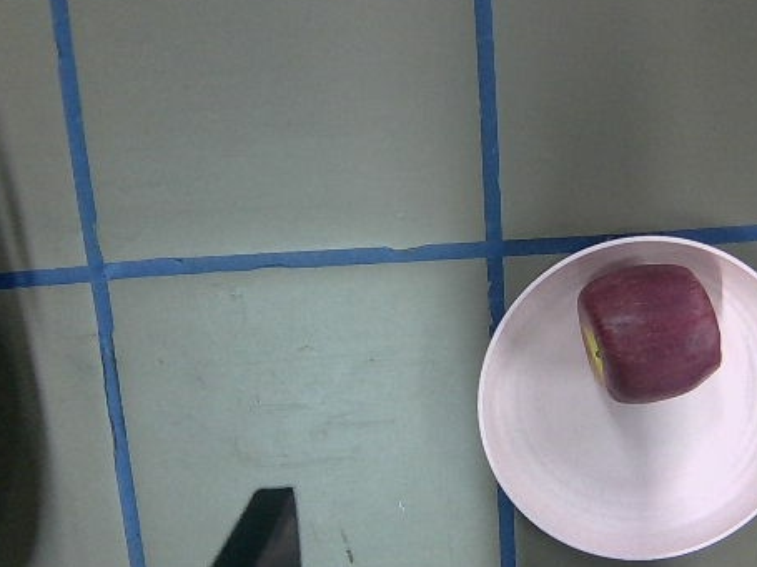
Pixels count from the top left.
Along the gripper's pointing direction, the wide pink plate at (x=658, y=479) lies ahead of the fingertips by 31.0 centimetres.
